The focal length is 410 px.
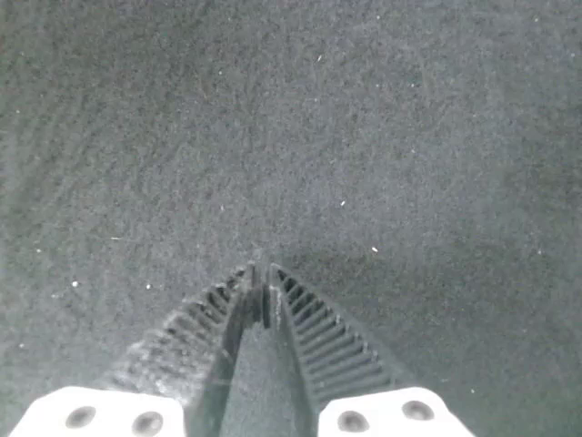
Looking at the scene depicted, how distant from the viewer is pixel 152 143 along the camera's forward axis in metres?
0.15

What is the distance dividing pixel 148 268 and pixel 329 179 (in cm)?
6.9

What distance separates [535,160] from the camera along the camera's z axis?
15.1cm

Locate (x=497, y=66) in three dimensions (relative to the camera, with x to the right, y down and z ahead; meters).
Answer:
(0.077, -0.053, 0.150)

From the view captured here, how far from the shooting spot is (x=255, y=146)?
153mm

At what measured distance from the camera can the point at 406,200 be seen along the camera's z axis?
0.480 feet

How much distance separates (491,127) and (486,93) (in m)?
0.01

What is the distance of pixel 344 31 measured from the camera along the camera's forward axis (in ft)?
0.50

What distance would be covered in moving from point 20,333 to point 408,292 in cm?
13.5

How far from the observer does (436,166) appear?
15.3 cm

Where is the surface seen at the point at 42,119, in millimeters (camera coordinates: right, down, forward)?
(-90, -35, 154)

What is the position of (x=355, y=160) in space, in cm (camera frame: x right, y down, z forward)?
(2.5, -1.9, 14.9)

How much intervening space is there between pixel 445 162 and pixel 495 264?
0.135 ft

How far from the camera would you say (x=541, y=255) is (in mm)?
150

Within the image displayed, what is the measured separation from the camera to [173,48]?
0.502 ft

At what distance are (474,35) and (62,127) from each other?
15.5 cm

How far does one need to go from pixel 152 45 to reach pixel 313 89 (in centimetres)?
6.2

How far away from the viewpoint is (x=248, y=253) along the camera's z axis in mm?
142
